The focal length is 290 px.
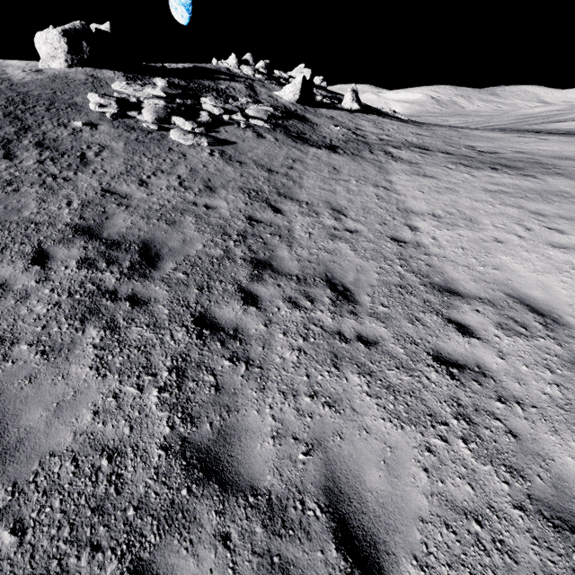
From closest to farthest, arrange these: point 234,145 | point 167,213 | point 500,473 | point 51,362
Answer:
point 500,473
point 51,362
point 167,213
point 234,145

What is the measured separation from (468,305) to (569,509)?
3.53 metres

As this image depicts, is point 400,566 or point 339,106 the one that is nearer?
point 400,566

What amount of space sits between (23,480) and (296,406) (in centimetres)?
309

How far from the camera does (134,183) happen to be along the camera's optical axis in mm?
8789

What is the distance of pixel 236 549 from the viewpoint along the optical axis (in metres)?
2.82

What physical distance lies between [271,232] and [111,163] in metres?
6.35

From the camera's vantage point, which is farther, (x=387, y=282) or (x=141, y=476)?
(x=387, y=282)

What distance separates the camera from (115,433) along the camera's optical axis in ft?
11.4

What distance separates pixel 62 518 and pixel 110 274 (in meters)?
3.94

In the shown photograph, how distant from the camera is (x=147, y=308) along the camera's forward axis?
5.06 metres

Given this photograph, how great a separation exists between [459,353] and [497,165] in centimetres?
1343

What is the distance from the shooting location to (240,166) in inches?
440

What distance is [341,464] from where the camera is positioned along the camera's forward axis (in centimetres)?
349

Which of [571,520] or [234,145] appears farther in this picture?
[234,145]

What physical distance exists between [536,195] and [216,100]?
17200mm

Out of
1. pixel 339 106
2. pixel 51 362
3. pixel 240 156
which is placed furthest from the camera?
pixel 339 106

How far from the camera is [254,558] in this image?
2.78 metres

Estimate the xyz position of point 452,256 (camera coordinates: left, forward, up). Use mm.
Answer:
(-4316, 7527, 812)

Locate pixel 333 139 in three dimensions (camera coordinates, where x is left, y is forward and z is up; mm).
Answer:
(-2711, 16844, 8659)

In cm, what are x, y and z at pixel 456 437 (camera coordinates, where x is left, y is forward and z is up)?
(-228, 387, -201)

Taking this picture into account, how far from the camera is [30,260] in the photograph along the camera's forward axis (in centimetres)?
560

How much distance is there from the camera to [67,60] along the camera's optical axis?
16.4m
